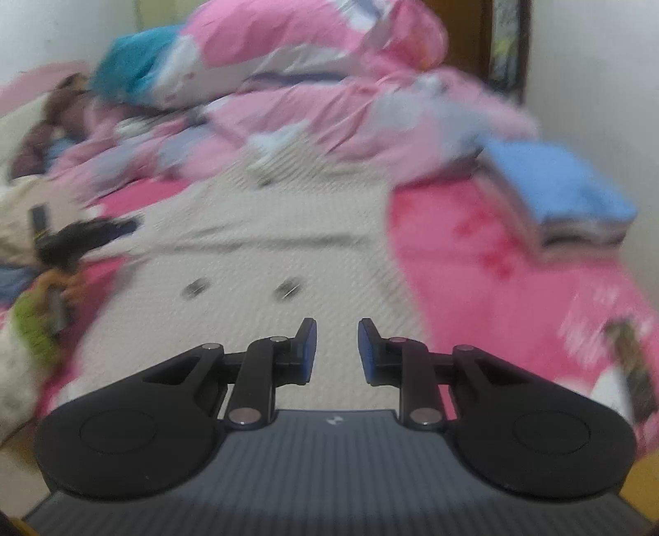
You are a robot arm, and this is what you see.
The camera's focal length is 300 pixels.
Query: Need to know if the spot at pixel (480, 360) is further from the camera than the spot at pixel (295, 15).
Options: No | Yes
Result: No
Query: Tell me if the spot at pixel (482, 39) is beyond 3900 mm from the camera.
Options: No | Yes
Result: No
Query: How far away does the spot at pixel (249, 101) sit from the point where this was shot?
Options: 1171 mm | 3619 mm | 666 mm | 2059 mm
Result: 666 mm
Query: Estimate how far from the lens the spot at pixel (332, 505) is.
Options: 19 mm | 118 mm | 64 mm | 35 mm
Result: 35 mm
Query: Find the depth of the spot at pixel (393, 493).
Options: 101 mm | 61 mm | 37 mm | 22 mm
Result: 37 mm
